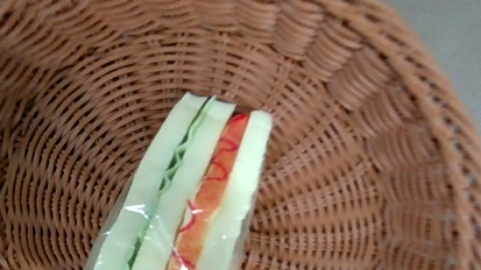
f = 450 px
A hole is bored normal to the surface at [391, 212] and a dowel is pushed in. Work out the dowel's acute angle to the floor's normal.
Approximately 58°
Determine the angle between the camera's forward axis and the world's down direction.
Approximately 9°
